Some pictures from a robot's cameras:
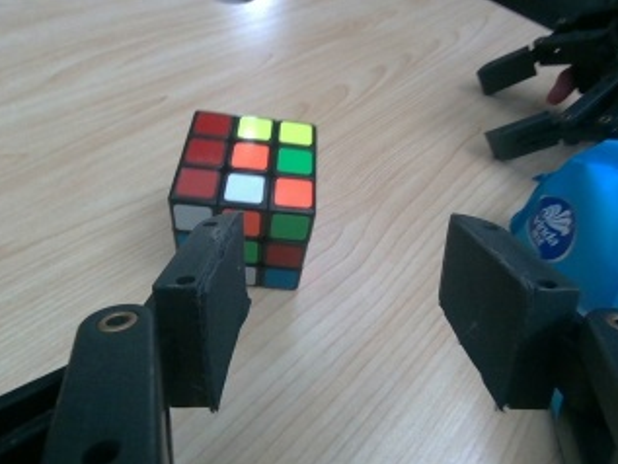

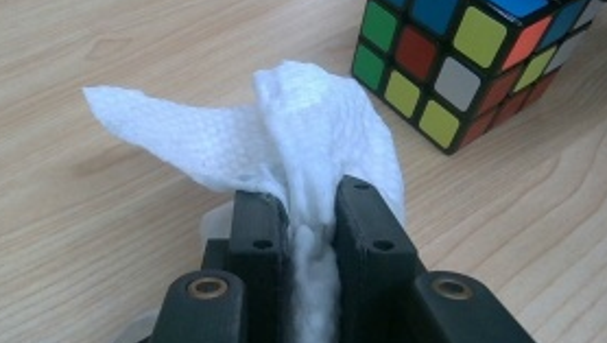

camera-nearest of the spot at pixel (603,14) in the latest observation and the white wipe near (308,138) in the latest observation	the white wipe near (308,138) in the latest observation
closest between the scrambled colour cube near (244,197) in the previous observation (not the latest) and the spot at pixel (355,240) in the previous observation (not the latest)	the scrambled colour cube near (244,197) in the previous observation (not the latest)
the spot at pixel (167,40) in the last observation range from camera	8 in
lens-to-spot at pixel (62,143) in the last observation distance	7 in
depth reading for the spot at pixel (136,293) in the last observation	5 in
